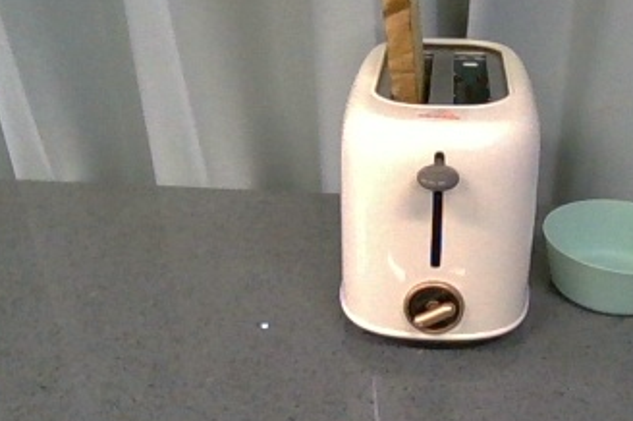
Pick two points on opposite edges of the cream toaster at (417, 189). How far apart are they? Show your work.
Physical span ≈ 12.3 cm
Edge pixels: (340, 187), (535, 193)
Span in pixels = √((535 − 340)² + (193 − 187)²) = 195 px
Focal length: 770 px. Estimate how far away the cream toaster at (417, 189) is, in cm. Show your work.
Distance from the camera = focal length × physical span / span in pixels = 770 × 12.3 / 195 = 48.6 cm
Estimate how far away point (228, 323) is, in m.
0.568
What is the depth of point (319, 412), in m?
0.484
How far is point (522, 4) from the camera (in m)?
0.648
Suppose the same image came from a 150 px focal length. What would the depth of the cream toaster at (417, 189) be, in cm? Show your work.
Distance from the camera = focal length × physical span / span in pixels = 150 × 12.3 / 195 = 9.5 cm
